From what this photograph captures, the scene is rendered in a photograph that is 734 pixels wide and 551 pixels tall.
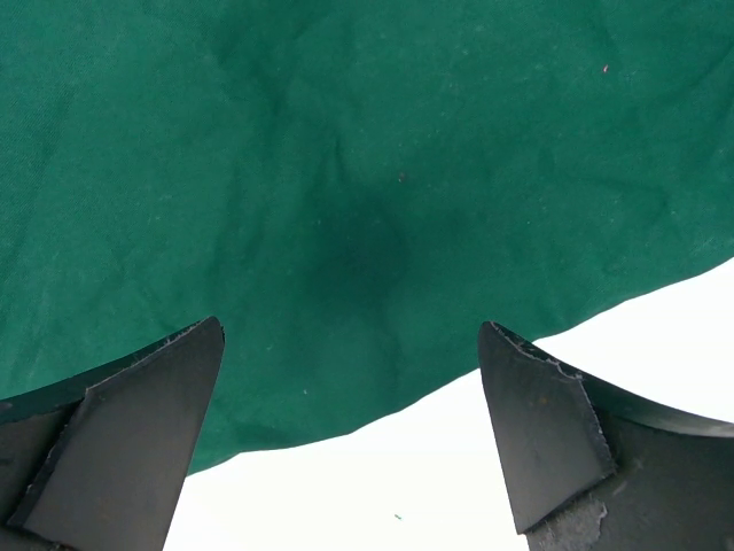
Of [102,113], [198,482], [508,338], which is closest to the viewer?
[508,338]

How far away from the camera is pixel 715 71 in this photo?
0.204m

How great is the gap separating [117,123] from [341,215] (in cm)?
10.9

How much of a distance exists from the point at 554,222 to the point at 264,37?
164 mm

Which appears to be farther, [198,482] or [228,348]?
[198,482]

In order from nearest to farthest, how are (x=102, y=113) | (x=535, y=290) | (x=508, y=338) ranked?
(x=508, y=338)
(x=102, y=113)
(x=535, y=290)

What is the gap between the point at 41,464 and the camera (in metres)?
0.068

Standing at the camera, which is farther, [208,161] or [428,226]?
[428,226]

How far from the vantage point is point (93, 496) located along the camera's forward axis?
0.265 ft

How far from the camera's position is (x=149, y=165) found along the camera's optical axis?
0.669 feet

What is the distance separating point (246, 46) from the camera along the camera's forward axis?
201mm

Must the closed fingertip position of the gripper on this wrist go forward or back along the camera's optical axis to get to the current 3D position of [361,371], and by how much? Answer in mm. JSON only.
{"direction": "forward", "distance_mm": 89}

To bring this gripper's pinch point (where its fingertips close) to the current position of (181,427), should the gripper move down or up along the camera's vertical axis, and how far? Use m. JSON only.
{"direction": "down", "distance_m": 0.022}

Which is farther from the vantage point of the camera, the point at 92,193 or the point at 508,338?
the point at 92,193

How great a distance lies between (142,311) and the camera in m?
0.215

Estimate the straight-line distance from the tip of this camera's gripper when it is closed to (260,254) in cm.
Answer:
8.9

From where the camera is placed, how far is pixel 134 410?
95 mm

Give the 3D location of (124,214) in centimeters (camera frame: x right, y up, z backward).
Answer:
(-11.2, 3.2, -20.6)

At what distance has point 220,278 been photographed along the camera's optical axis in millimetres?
219

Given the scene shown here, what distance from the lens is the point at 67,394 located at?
83 millimetres

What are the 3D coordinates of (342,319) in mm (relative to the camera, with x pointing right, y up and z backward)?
(-13, -19, -231)

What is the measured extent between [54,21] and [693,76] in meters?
0.285

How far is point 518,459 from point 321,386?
0.465 feet

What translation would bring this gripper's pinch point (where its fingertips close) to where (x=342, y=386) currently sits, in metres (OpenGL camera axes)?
(-0.007, -0.039, -0.090)

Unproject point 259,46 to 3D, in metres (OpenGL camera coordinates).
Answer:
(-0.049, 0.107, -0.202)

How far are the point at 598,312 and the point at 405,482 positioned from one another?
0.154m

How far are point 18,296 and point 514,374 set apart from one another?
0.218 meters
